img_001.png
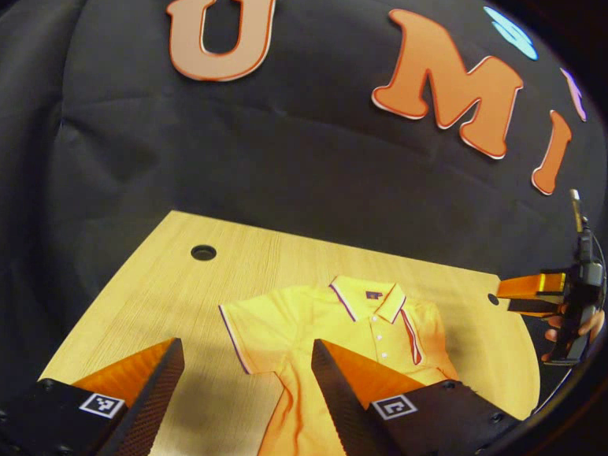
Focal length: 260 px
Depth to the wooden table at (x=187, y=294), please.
~393 mm

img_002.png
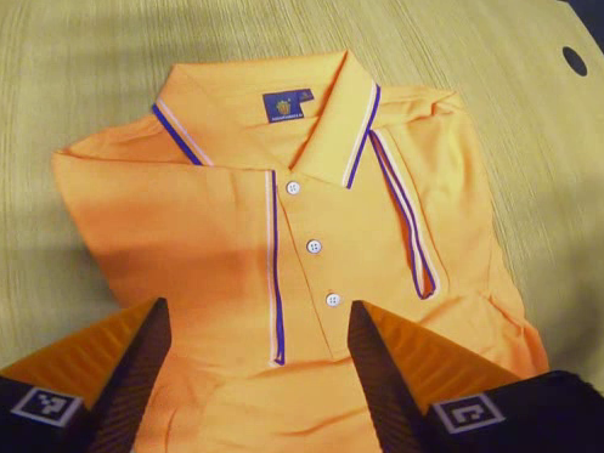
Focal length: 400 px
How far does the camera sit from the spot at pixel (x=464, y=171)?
~315 mm

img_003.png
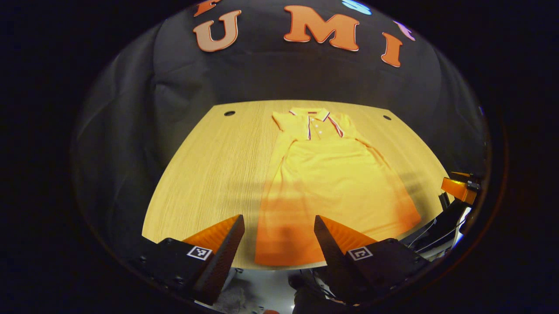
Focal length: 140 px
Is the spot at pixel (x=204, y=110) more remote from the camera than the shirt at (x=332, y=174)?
Yep

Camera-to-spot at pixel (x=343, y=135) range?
~441 mm

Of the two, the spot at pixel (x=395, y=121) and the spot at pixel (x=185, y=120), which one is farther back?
The spot at pixel (x=185, y=120)

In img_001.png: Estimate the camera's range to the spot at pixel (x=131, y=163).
~534 mm

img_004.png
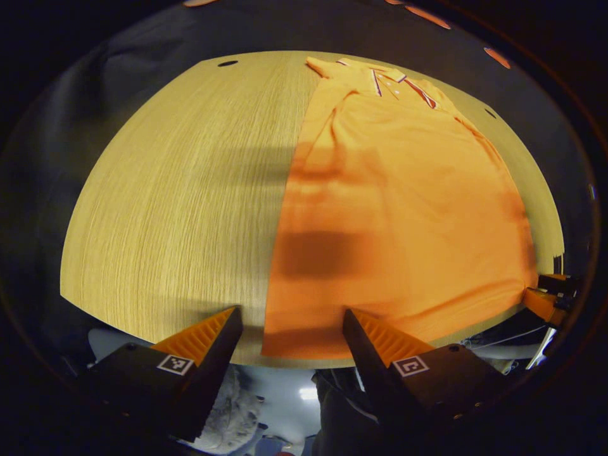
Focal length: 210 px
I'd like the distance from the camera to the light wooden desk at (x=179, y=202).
~166 mm

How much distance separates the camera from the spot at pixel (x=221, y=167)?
~182 mm

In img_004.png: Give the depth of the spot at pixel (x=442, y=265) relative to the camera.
~151 mm

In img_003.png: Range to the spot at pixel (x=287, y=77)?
~612 mm

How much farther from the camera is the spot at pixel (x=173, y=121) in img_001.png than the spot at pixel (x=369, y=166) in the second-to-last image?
166 mm

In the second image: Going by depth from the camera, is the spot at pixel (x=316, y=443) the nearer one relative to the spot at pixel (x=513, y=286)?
Yep

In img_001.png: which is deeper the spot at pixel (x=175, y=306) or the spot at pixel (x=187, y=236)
The spot at pixel (x=187, y=236)

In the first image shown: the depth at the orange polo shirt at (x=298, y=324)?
~397 mm

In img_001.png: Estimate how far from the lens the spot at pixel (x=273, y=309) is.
~416 mm

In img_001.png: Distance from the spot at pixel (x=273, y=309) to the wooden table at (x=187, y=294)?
~155 mm

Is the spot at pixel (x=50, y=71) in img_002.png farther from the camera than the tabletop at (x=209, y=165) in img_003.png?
Nope

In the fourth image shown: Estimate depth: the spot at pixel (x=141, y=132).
~213 mm

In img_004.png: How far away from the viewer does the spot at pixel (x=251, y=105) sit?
~227 mm

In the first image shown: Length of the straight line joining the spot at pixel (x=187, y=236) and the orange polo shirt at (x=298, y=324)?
~343 mm

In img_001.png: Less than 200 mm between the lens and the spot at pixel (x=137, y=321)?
Nope

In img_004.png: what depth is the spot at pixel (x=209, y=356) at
~75 mm

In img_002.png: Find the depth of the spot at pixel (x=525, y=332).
~300 mm

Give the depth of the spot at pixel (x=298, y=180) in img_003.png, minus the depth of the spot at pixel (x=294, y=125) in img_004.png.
104 mm

